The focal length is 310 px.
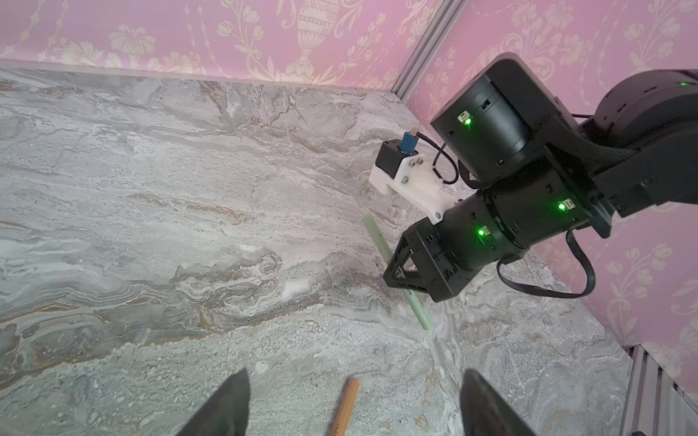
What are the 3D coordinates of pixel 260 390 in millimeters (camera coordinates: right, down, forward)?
(-74, 135, 266)

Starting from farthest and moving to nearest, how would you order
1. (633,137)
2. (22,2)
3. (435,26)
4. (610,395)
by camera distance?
(435,26), (610,395), (22,2), (633,137)

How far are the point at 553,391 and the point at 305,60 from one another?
2.116 ft

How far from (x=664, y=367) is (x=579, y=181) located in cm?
63.1

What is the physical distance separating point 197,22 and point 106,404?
448 mm

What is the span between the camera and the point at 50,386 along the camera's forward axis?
0.214 meters

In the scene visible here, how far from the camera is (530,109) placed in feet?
0.637

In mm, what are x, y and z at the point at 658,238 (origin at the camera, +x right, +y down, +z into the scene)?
(545, 34, 535)

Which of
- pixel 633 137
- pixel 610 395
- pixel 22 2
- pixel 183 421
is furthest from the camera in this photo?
pixel 610 395

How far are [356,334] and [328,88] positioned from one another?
48.4 cm

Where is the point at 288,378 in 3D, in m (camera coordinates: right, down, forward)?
(-0.053, 0.133, 0.281)

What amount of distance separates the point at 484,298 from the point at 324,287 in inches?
10.31

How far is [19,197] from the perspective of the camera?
0.272m

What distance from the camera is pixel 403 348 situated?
1.150ft

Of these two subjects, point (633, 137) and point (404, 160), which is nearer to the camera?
point (633, 137)

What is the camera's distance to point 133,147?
1.151 feet

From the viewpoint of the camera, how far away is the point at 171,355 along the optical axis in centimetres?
25.4

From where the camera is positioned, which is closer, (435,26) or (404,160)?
(404,160)

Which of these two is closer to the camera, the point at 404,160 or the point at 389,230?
the point at 404,160

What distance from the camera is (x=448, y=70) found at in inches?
29.03

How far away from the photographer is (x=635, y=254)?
562 mm

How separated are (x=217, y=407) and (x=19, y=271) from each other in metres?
0.272

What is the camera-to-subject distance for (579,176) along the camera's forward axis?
203mm
